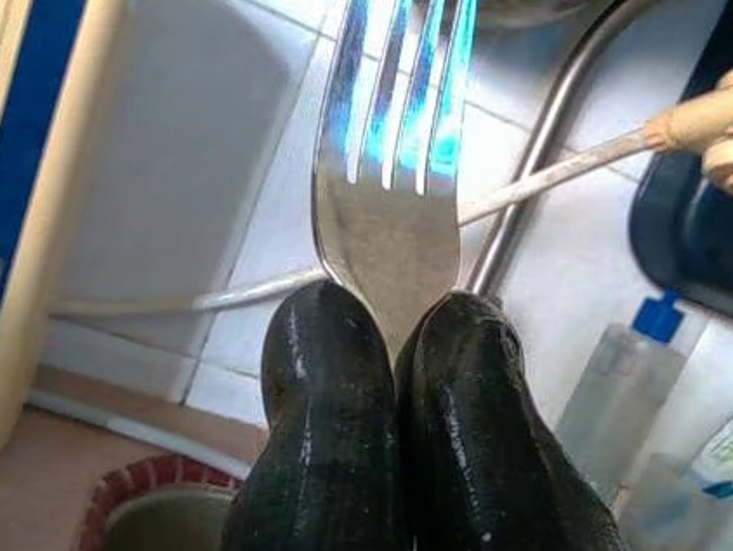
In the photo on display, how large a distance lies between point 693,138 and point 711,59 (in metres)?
0.219

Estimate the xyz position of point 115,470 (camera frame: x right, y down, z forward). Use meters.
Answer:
(-0.144, 0.112, 0.393)

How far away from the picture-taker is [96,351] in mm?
474

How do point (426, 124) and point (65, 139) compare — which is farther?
point (65, 139)

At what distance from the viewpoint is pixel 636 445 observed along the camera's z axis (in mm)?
537

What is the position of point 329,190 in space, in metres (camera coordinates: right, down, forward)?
(-0.006, -0.013, 0.108)

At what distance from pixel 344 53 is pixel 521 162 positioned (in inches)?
15.72

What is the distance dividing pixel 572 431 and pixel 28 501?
15.04 inches

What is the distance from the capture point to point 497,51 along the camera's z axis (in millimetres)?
493

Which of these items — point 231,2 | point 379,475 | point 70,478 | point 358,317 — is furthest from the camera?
point 231,2

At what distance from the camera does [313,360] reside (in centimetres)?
7.8

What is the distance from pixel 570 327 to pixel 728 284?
0.118 m

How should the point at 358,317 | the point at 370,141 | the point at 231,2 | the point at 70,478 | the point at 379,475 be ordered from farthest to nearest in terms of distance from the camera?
the point at 231,2 → the point at 70,478 → the point at 370,141 → the point at 358,317 → the point at 379,475

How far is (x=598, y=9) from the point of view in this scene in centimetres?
49.0

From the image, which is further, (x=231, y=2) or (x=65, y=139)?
(x=231, y=2)

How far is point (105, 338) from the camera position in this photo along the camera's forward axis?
0.474 metres

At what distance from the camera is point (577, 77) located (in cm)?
48.2

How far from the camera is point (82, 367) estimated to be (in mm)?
474

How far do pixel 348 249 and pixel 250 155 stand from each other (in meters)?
0.385

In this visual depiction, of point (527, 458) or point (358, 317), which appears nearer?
point (527, 458)

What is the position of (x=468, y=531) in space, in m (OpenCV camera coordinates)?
(0.009, 0.022, 0.061)

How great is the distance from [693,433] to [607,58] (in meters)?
0.336

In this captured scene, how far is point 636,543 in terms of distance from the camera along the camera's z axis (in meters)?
0.565
